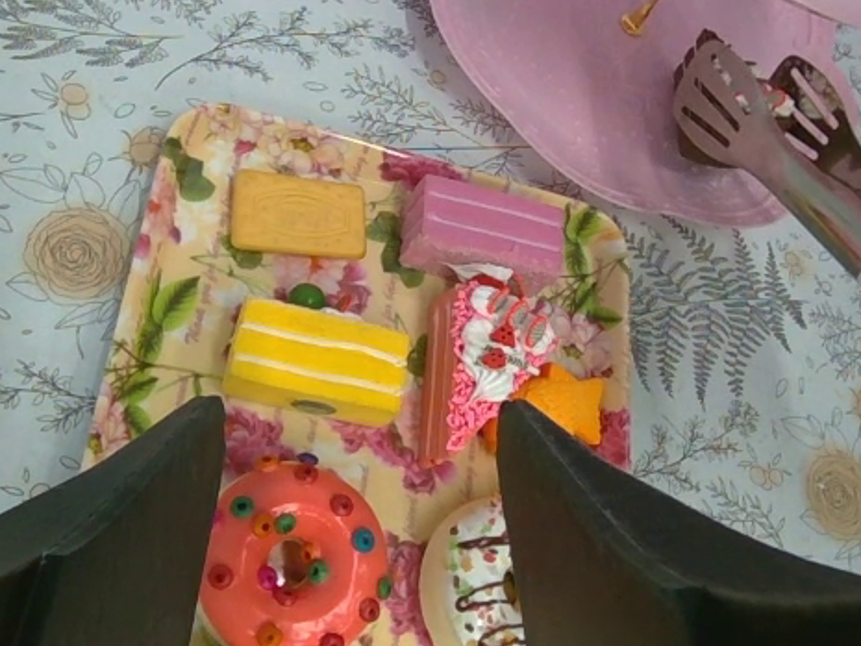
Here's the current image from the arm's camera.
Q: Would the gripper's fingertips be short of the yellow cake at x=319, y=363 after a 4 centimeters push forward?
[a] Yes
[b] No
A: a
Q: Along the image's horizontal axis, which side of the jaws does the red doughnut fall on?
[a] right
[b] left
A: b
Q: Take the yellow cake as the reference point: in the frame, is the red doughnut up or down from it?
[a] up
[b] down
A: b
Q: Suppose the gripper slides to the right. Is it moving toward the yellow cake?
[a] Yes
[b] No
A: b
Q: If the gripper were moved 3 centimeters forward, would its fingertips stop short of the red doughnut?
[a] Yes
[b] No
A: b
